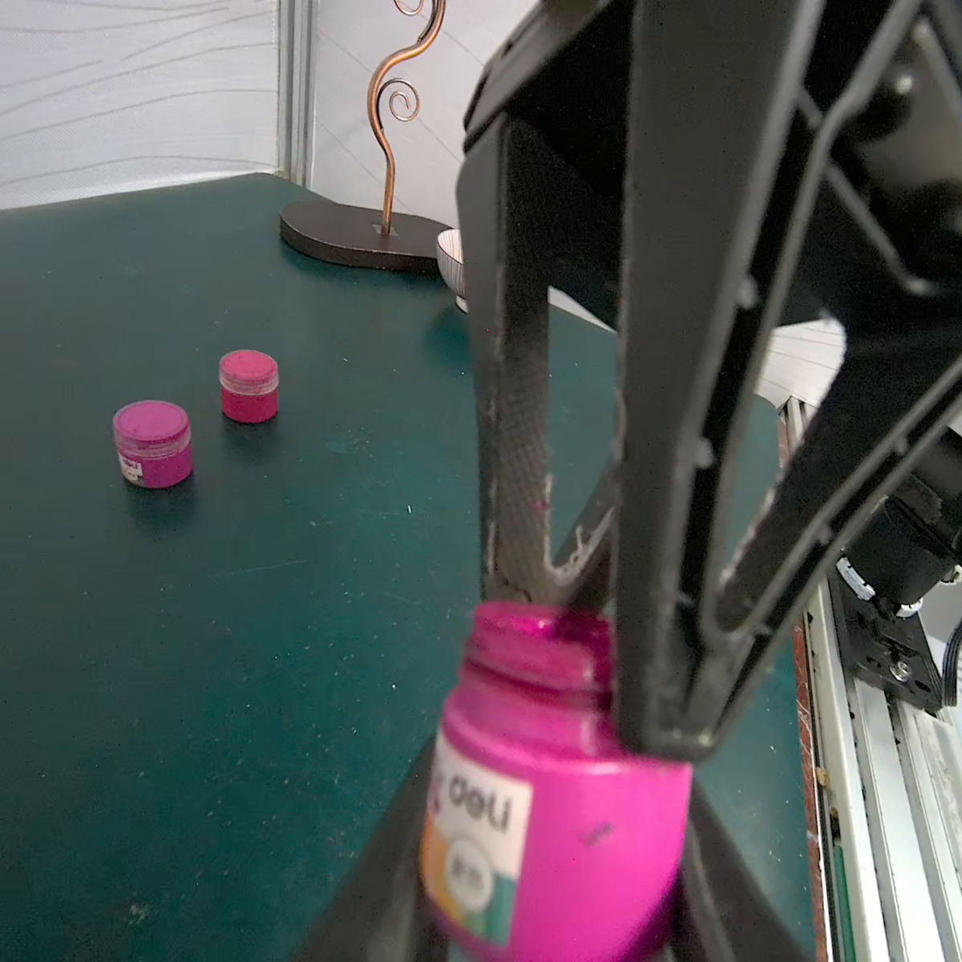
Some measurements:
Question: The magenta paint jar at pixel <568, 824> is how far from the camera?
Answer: Looks like 0.060m.

